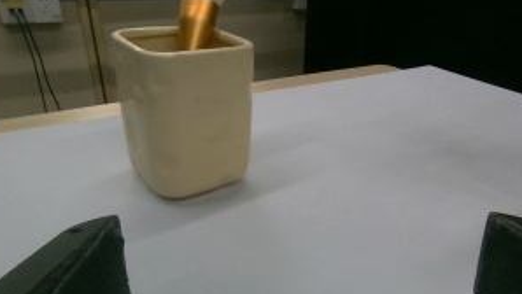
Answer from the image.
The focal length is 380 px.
### What's the actual width across the cup?
(A) 14.0 cm (B) 9.5 cm
B

